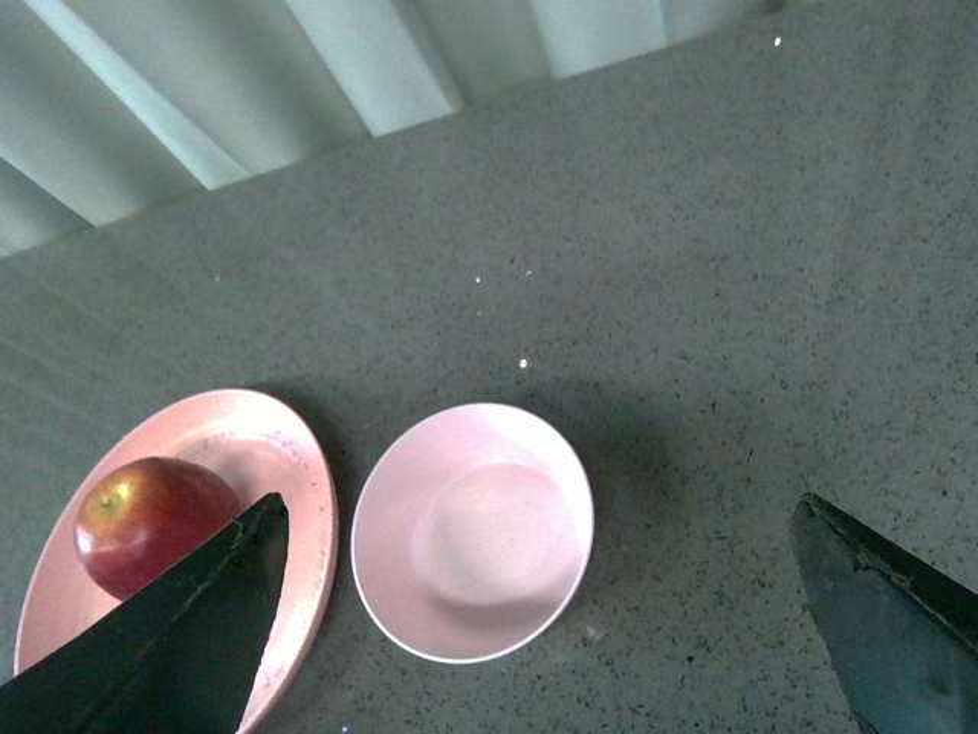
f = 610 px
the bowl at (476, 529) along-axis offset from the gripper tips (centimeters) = 16.2
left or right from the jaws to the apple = left
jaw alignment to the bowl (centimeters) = 1.6 to the left / 16.3 down
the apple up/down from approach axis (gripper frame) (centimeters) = 15.9 down
